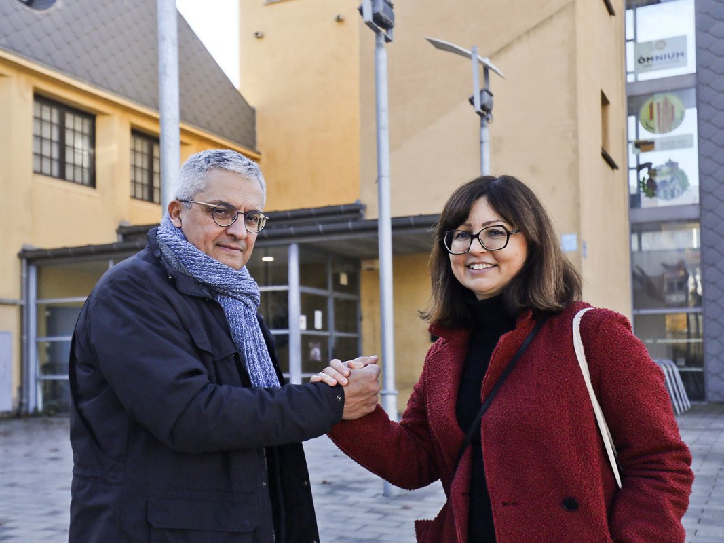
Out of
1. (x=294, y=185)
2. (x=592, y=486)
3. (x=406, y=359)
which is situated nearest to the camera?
(x=592, y=486)

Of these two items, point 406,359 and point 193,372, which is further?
point 406,359

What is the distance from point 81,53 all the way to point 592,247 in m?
11.3

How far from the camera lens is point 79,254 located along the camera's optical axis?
16196 millimetres

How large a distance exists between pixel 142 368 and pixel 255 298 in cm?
52

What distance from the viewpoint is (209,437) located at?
2082mm

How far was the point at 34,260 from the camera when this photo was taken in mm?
16811

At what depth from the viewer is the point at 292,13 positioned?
70.1ft

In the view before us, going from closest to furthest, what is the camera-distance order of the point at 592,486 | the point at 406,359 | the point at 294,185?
the point at 592,486, the point at 406,359, the point at 294,185

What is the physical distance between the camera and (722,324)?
17482 mm

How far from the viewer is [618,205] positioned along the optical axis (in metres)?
17.5

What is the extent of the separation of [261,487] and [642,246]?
17.6 metres

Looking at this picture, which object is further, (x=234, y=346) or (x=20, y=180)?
(x=20, y=180)

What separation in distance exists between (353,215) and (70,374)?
535 inches

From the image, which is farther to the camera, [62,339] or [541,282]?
[62,339]

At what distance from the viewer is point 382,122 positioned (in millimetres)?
7991

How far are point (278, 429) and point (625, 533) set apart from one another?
89 centimetres

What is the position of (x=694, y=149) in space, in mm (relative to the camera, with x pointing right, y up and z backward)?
(7259, 2659, -18218)

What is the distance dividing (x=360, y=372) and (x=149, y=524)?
728 mm

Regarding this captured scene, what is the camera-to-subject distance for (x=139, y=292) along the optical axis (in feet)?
7.20

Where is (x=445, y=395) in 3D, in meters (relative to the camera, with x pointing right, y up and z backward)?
(0.24, -0.36, -2.41)

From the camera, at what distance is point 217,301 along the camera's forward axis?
7.74 ft

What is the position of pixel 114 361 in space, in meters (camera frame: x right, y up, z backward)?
(-0.62, -0.23, -2.10)
